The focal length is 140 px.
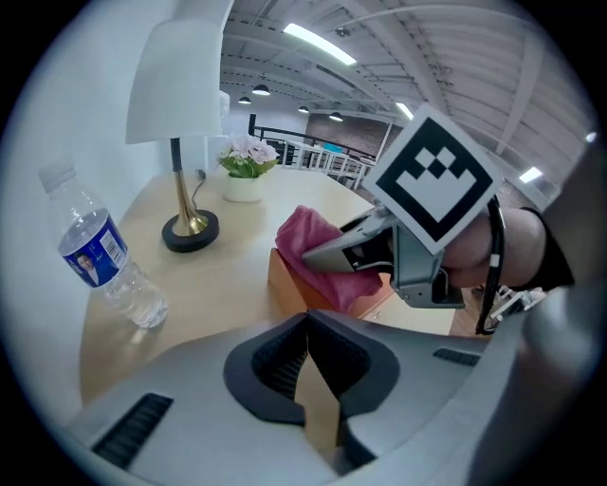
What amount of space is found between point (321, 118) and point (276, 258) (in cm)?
758.2

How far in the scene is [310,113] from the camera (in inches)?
214.14

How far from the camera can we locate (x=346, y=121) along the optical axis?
4673 millimetres

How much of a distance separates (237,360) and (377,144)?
6.077 m

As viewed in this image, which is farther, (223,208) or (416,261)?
(223,208)

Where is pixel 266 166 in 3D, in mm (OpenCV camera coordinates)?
(-116, -226, 402)

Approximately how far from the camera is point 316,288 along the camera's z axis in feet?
0.565

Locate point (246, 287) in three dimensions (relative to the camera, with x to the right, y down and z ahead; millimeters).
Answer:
(-101, 81, 229)

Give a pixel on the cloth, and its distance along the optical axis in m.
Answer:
(314, 244), 0.174 m

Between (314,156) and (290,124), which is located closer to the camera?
(314,156)

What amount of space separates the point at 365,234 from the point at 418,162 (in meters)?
0.062

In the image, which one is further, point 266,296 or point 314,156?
point 314,156

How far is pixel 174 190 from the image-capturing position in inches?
15.48

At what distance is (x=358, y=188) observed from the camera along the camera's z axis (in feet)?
12.654

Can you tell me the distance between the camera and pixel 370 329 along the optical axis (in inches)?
2.60

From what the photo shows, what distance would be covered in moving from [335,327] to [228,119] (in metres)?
5.920

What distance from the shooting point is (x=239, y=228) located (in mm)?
335

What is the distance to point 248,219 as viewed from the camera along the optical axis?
1.214 ft
